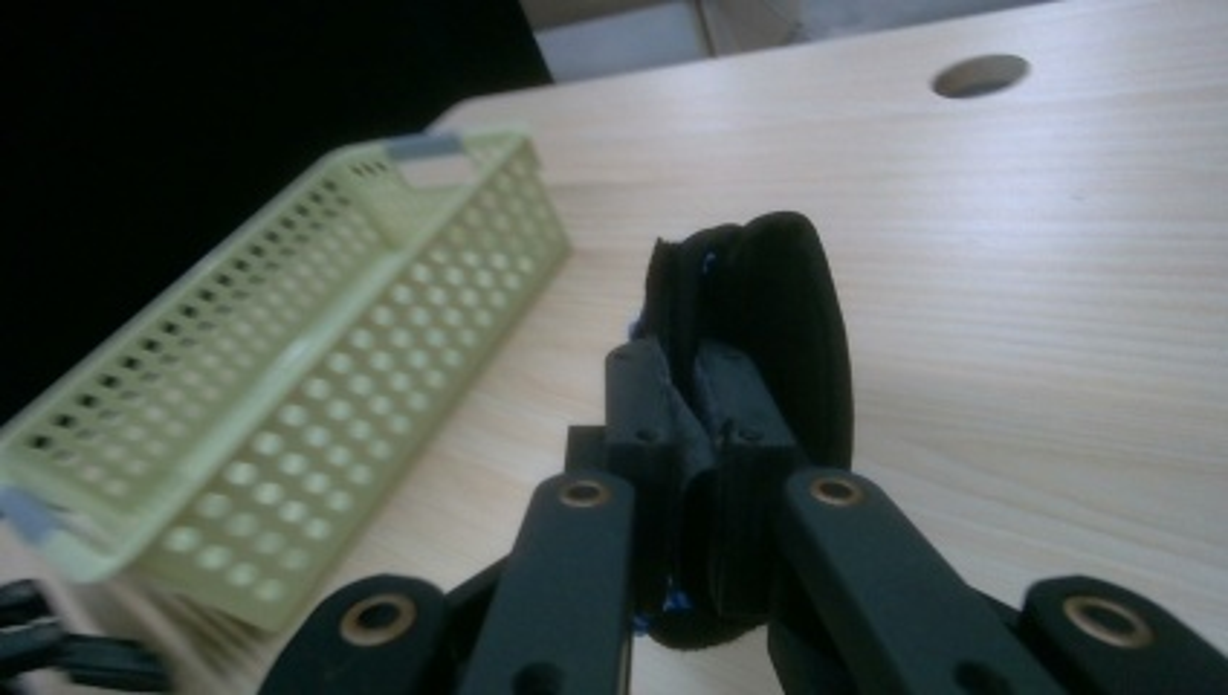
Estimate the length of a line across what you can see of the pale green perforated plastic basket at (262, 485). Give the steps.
True size ≈ 27.2 cm
Edges: (82, 578), (542, 189)
Apparent size = √((542 - 82)² + (578 - 189)²) = 602 px
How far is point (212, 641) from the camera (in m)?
0.291
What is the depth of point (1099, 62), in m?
0.332
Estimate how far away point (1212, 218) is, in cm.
24.1
